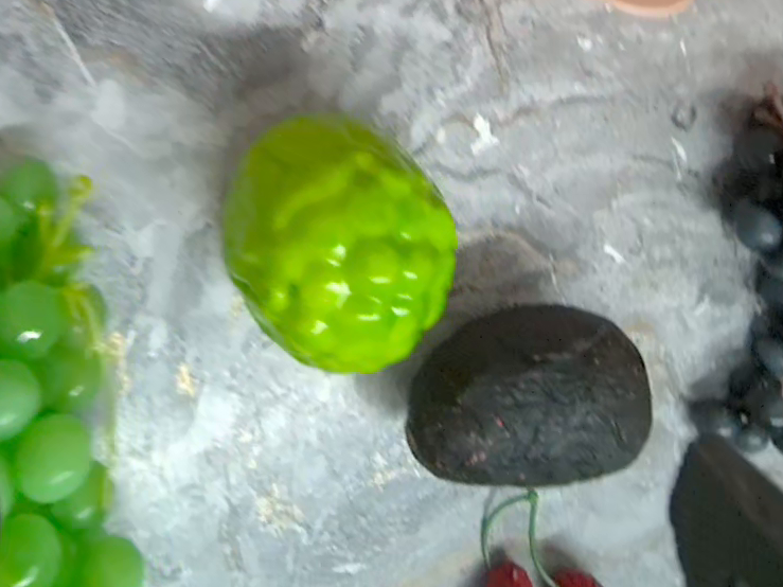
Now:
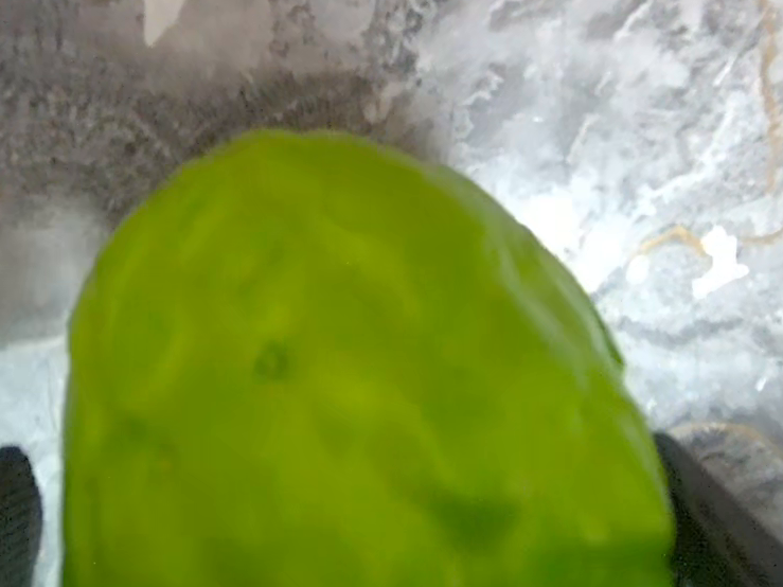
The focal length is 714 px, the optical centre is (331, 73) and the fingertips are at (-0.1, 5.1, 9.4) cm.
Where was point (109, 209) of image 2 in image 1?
[188, 87]
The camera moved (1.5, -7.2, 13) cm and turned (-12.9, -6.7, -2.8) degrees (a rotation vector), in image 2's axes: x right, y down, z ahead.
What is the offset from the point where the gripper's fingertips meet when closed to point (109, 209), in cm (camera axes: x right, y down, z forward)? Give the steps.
In image 1: (188, 87)
Lens distortion: small
Without the rotation = (188, 87) rotated by (12.9, 6.7, 2.8) degrees = (275, -80)
Shift in y = -80 - 209 = -289 px
Pixels from centre = -80 - 73 = -153 px
Depth = (focal length * move down - pixels from centre * move ahead) / shift = (714 * (-7.2) - (-153) * 13) / (-289) = (-5140.8 - (-1989)) / (-289) = -3151.8 / (-289) = 10.9 cm
Right of the camera ≈ -3.4 cm
Down from the camera ≈ 1.9 cm
From the fingertips = (right, down, depth) - fingertips = (-3.4, 1.9, 10.9) - (-0.1, 5.1, 9.4) = (-3.3, -3.2, 1.5) cm
Would closing now pinch that exact spot? no
